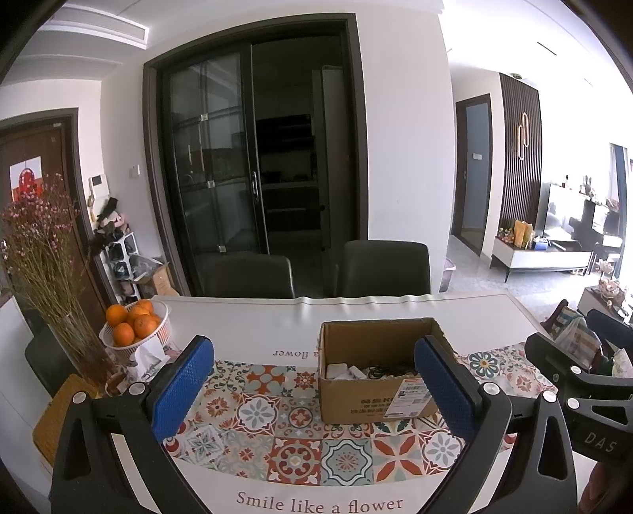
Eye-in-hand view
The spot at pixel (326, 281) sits 81 inches from the camera.
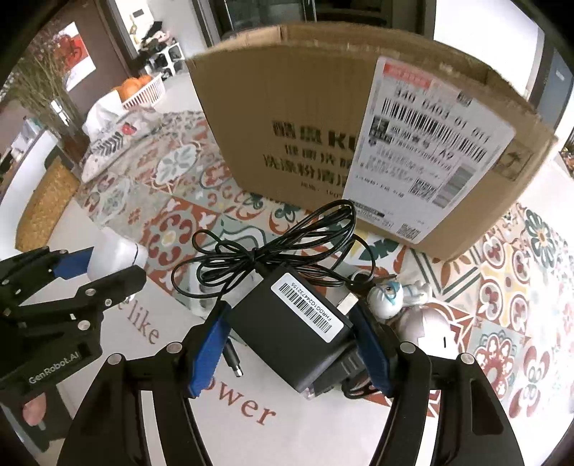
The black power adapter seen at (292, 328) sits 4 inches from the camera.
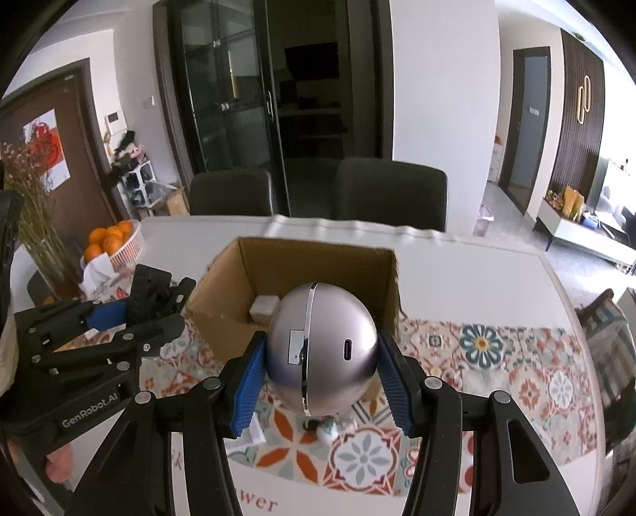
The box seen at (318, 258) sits 13 inches from the camera.
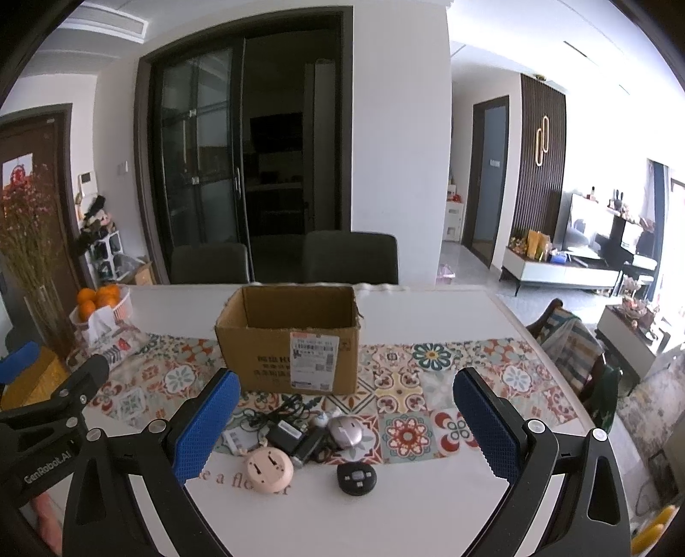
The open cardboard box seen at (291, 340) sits 15 inches from the camera.
